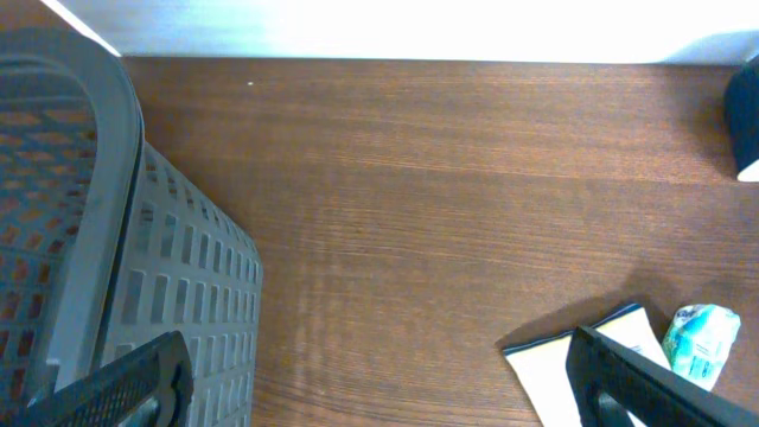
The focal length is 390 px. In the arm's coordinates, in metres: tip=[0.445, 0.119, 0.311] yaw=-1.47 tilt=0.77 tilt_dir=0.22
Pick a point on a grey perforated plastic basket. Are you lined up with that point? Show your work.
Grey perforated plastic basket: at (151, 286)
Spot straight below the gripper: (415, 338)
Error right in the picture ≈ -0.139 m
Error up in the picture ≈ 0.028 m
Picture right, in the arm's axes = (cos(yaw), sin(yaw)) = (cos(-1.47), sin(-1.47)) = (0.101, -0.995)
Picture up, in the arm's axes = (-sin(yaw), cos(yaw)) = (0.995, 0.101)
Move = error right * picture right + error up * picture up = -0.139 * (0.101, -0.995) + 0.028 * (0.995, 0.101) = (0.014, 0.141) m
Goal = tip + move = (0.445, 0.119) + (0.014, 0.141) = (0.459, 0.260) m
Distance to move = sqrt(0.014^2 + 0.141^2) = 0.142 m
Lined up (within 0.02 m)? 0.142 >= 0.02, so no
